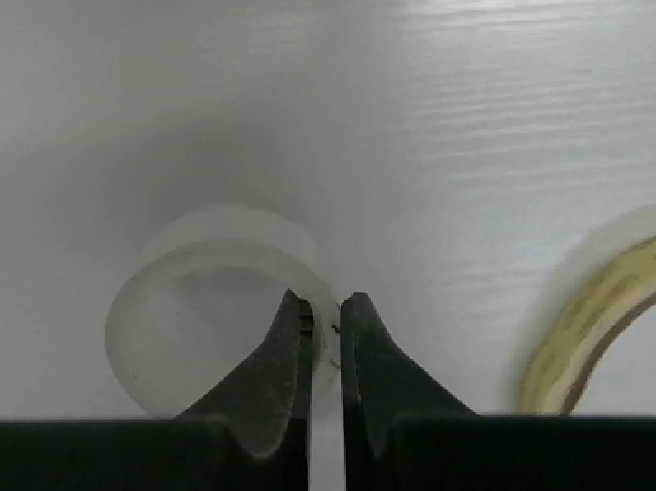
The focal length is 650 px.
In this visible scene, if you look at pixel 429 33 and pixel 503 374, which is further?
pixel 503 374

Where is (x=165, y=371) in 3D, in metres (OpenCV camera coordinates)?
(-0.043, 0.033, 0.171)

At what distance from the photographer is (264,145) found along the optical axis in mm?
161

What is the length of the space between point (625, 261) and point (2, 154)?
0.538ft

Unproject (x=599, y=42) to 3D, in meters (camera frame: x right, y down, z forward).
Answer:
(0.065, -0.049, 0.150)

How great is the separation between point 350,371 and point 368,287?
0.081 m

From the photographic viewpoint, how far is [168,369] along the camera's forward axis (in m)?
0.172

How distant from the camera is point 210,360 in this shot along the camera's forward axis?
182mm

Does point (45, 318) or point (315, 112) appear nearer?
point (315, 112)

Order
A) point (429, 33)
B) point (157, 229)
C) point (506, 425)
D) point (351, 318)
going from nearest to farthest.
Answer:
1. point (506, 425)
2. point (351, 318)
3. point (429, 33)
4. point (157, 229)

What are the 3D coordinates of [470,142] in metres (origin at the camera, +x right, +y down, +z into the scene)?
(0.036, -0.026, 0.160)

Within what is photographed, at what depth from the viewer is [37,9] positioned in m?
0.148

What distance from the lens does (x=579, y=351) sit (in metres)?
0.165

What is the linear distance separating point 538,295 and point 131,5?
0.129 metres

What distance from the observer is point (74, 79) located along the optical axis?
15.5 centimetres

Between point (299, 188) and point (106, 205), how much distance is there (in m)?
0.051

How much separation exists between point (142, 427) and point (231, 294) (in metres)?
0.141

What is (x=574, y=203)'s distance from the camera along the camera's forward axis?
0.542 feet

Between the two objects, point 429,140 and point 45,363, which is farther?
point 45,363

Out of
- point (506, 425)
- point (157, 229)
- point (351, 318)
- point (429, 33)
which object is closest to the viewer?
point (506, 425)

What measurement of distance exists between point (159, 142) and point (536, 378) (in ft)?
0.394

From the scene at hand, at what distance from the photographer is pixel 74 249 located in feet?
0.568

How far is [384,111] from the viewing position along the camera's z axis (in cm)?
15.7
